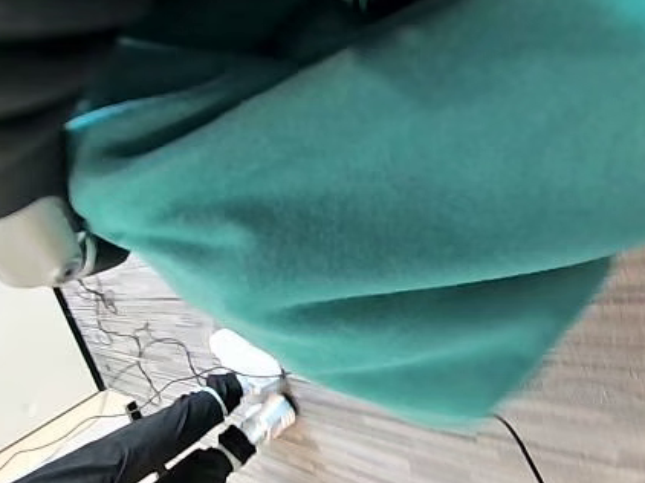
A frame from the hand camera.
Prompt: Verify: the spot at (52, 139) has smaller depth from the camera than the spot at (14, 3). True or false?
Response: false

Prompt: What's the range from the camera to the spot at (294, 392)? Use m. Roughly is fine. Reply in plain English.
Response: Somewhere near 1.36m.

Prompt: how far away is the spot at (17, 139) from the camera in this shot
Use m. Roughly is fine. Reply in plain English.
Response: That's 0.09m.

Prompt: Find the distance between the spot at (644, 437) and the camera. Use m. Roughly is fine. Reply in plain English.
Response: Depth: 0.83m.

Prompt: please estimate depth for the spot at (584, 482)
Use m. Roughly is fine. Reply in plain English.
Response: About 0.92m.

Prompt: does the spot at (344, 445) exceed 0.53m in distance from the camera
True or false?
Response: true

Prompt: For the log: distance between the spot at (344, 445) and the spot at (294, 392)? Use m. Roughly is fine. Reply in plain English.
Response: I get 0.20m.

Prompt: In the actual world, the spot at (14, 3) is how far from the spot at (644, 437)? Use m. Roughly is fine. Reply in plain English.
Response: Somewhere around 1.02m.

